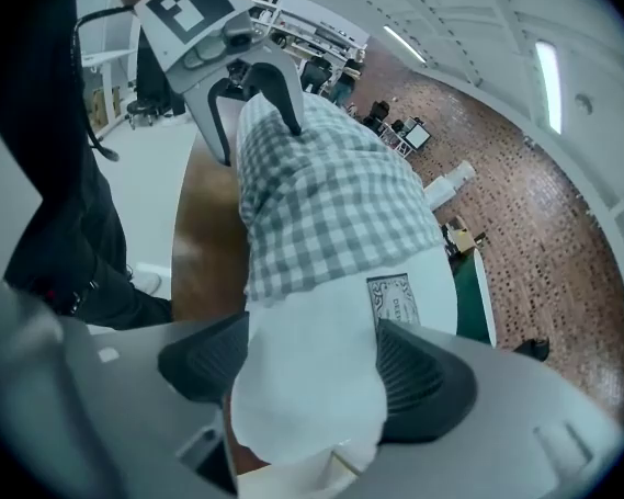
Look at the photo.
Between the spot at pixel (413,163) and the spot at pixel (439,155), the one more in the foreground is the spot at pixel (439,155).
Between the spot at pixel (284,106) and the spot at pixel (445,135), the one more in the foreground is the spot at pixel (284,106).
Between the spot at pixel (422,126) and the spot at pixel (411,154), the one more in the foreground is the spot at pixel (422,126).
